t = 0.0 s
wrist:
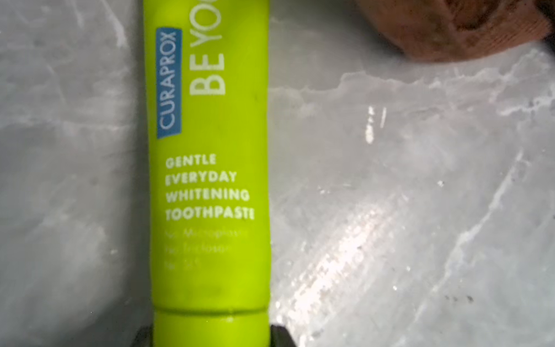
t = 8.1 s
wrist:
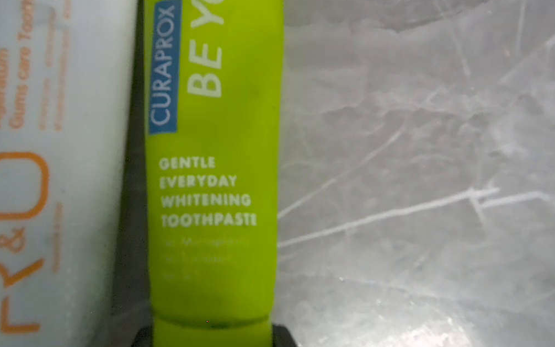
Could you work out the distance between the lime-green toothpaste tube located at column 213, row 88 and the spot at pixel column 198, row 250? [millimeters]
34 mm
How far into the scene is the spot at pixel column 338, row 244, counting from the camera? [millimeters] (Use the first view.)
125 mm
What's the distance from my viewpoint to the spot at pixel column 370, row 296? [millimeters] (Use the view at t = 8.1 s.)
118 mm
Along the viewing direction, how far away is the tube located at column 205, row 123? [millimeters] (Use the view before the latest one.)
92 mm
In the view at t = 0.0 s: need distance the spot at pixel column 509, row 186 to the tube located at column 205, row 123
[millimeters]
117 mm
